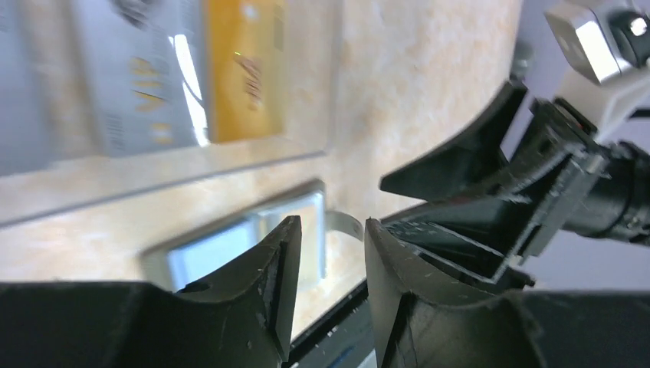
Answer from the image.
Determine the left-right offset of the yellow credit card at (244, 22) from the fingertips. I need it in centimeters. Just the number. Positive means right.
Answer: -5.1
How far does the TCP still need to travel forward to reach the level of the yellow credit card? I need it in centimeters. Just the number.
Answer: 11.8
